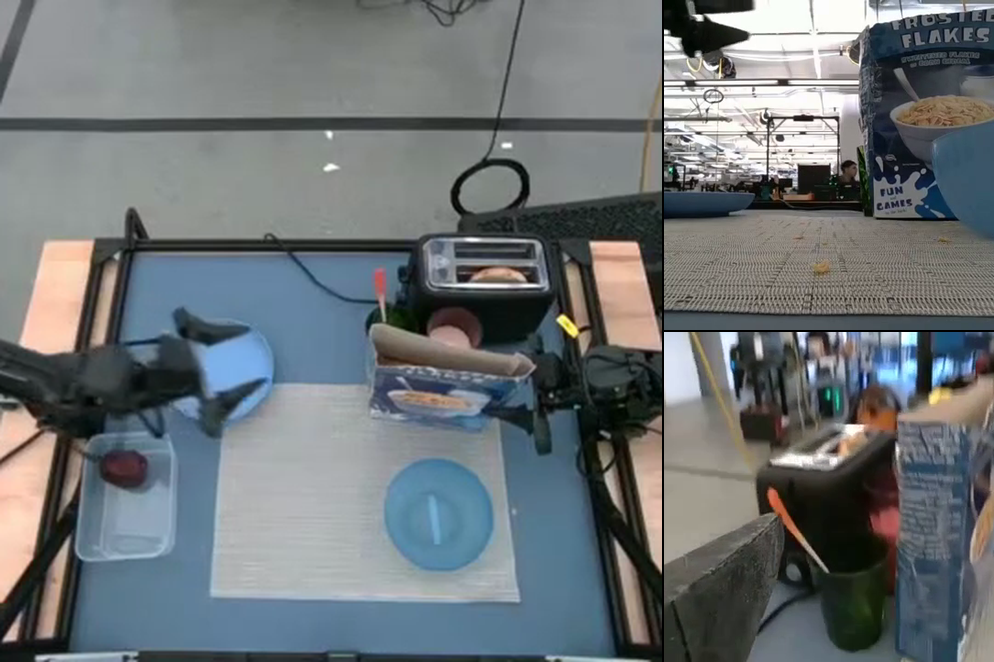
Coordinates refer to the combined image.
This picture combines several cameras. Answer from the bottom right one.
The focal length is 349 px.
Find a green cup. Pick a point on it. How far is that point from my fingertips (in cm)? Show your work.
Where the fingertips would meet: pixel (907, 533), depth ≈ 11.0 cm
Green cup: pixel (850, 596), depth ≈ 34.3 cm
Ahead = object depth - fingertip depth = 34.3 - 11.0 = 23.3 cm
Right of the fingertips ≈ -3.5 cm
Down from the fingertips ≈ 10.4 cm
Total distance = √(ahead² + right² + down²) = √(23.3² + (-3.5)² + 10.4²) = 25.8 cm
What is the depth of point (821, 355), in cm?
447.2
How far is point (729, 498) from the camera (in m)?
2.739
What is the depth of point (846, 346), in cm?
459.8
